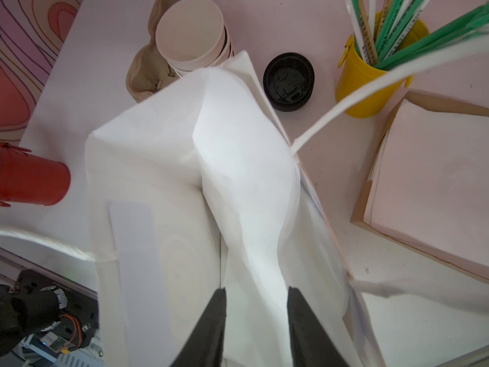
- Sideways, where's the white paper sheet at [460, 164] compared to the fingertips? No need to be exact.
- right by 30 centimeters
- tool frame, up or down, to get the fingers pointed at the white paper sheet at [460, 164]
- down
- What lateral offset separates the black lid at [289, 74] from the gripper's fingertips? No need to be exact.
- right by 6 centimeters
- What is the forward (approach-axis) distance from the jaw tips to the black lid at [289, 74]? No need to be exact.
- 37 centimeters
